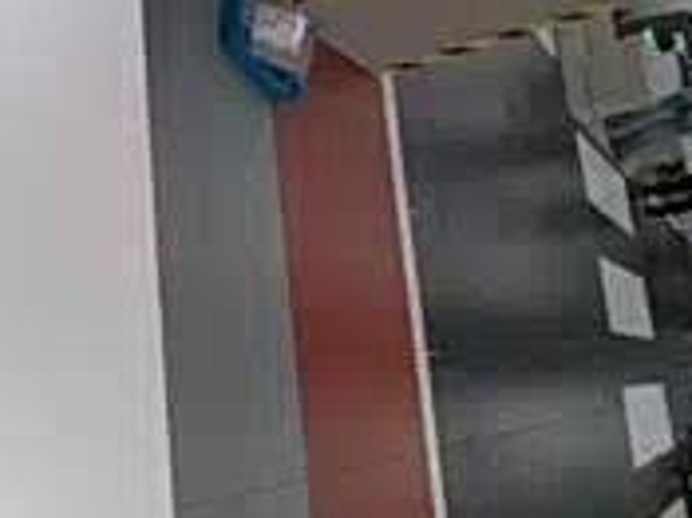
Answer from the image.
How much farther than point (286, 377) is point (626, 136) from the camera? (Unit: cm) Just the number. 580
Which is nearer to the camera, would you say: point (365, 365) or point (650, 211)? point (365, 365)
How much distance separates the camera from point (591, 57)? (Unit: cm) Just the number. 689
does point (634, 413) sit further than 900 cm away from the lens No.
